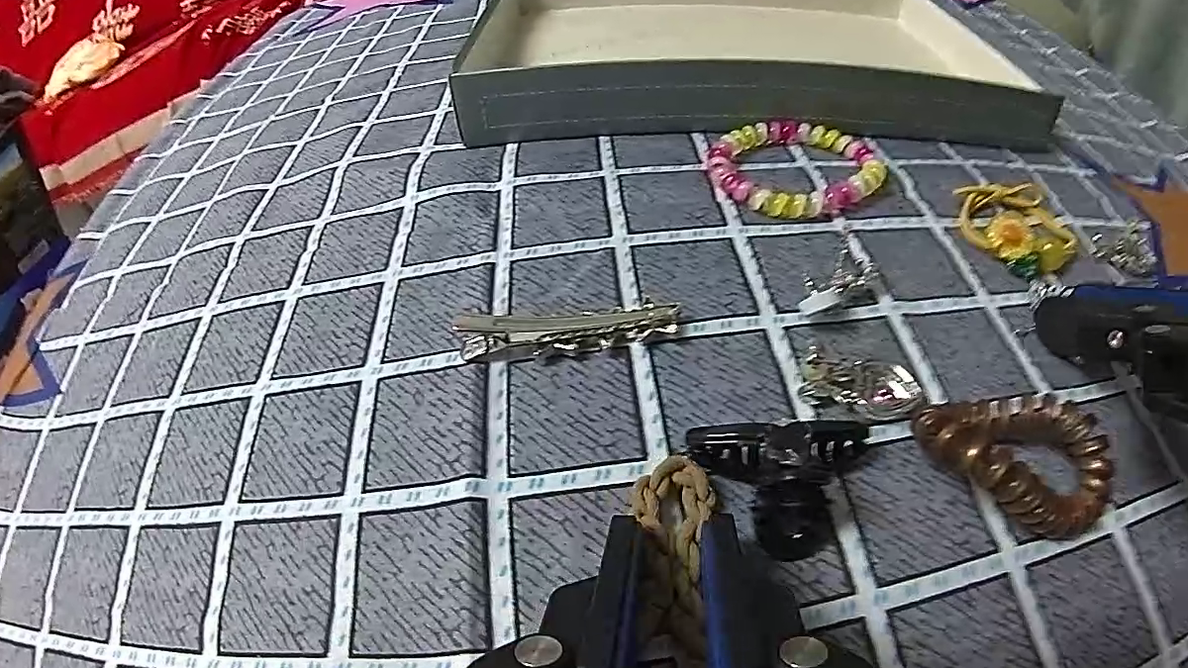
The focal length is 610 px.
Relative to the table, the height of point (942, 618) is 0.0 in.
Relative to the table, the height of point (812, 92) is 0.9 in.
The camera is 5.0 in above the table.
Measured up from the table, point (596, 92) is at 0.9 in.
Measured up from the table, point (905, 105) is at 0.7 in.
